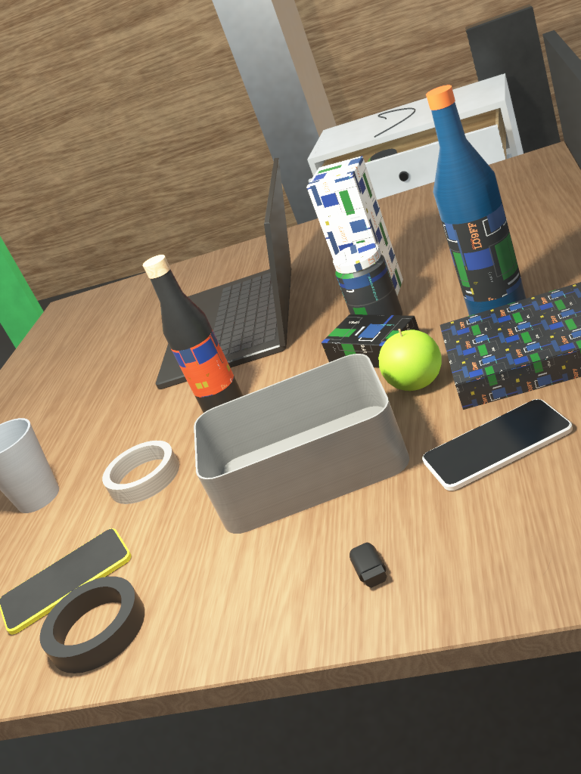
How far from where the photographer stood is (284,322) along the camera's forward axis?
4.090 feet

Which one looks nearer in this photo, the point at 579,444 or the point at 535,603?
the point at 535,603

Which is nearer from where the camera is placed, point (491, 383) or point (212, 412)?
point (491, 383)

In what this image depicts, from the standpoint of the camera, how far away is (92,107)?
3951 mm

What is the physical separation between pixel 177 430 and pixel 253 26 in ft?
6.035

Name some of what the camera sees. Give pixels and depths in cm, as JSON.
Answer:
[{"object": "laptop", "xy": [248, 300], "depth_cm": 142.0}]

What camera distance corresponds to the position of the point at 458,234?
1.028m

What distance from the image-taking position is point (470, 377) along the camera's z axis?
3.098 ft

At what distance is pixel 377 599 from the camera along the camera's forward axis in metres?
0.764

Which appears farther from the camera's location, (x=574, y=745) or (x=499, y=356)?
(x=574, y=745)

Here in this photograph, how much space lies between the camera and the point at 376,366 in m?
1.104

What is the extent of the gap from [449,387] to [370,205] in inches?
13.07

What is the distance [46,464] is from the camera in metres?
1.115

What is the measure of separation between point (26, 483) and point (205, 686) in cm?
45.2

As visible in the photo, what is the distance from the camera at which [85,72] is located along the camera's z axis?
152.05 inches

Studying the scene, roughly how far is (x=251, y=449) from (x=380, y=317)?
26.2 cm

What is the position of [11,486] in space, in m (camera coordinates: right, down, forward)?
(-0.359, 0.128, 1.085)

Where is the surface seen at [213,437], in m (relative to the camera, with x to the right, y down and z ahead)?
(-0.093, 0.061, 1.017)
